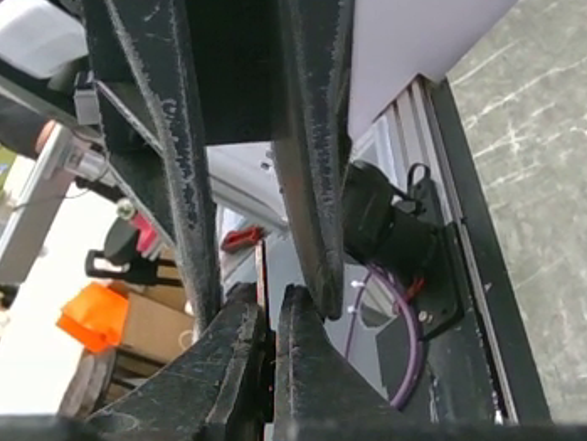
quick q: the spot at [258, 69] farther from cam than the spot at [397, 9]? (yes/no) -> No
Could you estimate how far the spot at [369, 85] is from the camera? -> Depth: 89.5 cm.
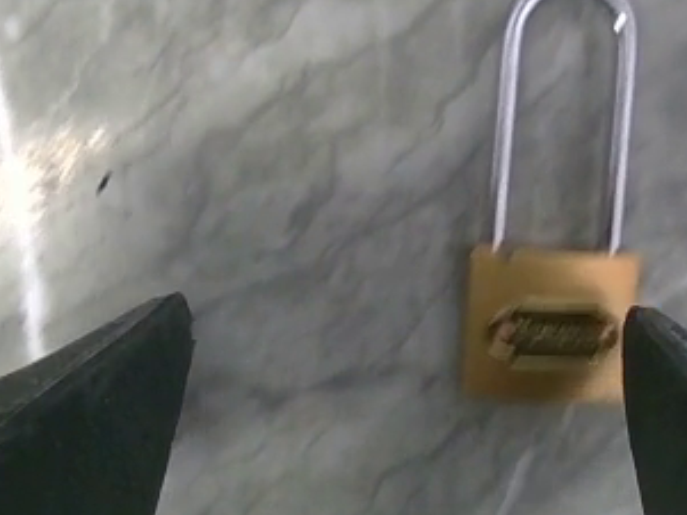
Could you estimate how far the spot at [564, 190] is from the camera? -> Depth: 15.8 cm.
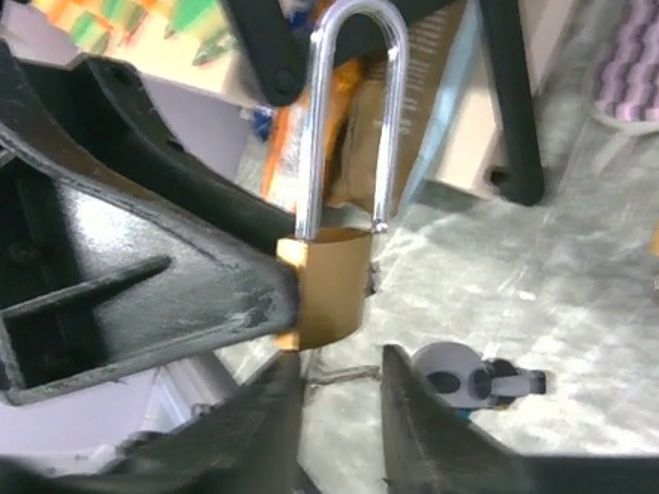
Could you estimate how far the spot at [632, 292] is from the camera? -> Depth: 34.6 cm.
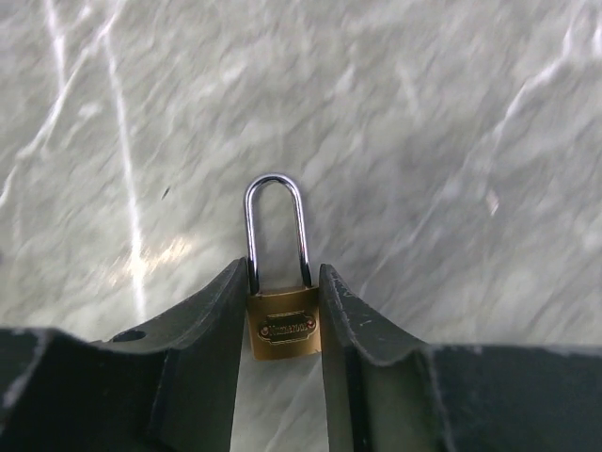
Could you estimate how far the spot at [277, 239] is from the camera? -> Depth: 15.6 cm.
